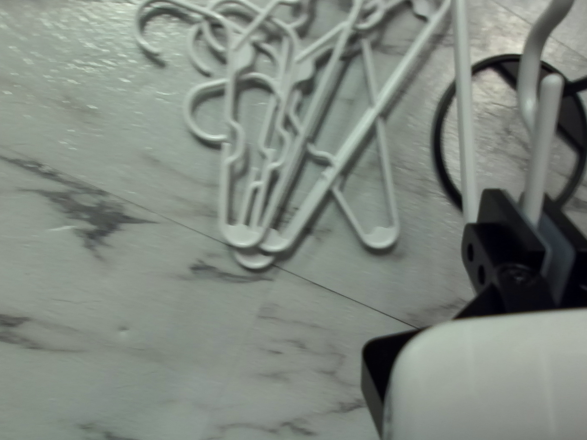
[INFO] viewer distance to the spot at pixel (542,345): 0.068 meters
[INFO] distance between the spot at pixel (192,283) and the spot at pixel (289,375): 0.121 meters
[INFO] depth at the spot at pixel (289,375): 0.398 meters
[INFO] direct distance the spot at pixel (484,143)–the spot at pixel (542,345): 0.372 meters
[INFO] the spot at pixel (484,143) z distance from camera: 0.399 meters
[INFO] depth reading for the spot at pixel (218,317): 0.389 meters
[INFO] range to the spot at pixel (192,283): 0.386 meters
